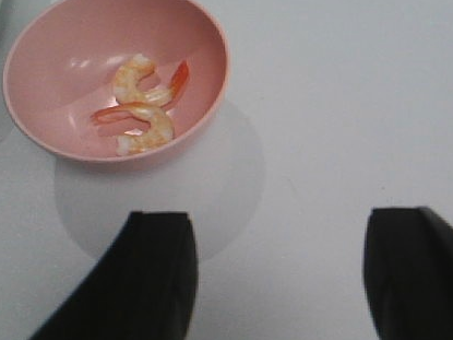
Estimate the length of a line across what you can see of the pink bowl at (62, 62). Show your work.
Real size ≈ 13.1 cm
Edge pixels: (3, 73), (227, 73)
Size in the image = 227 − 3 = 224 px
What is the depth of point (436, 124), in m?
0.386
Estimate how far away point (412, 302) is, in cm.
8.3
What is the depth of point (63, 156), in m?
0.296
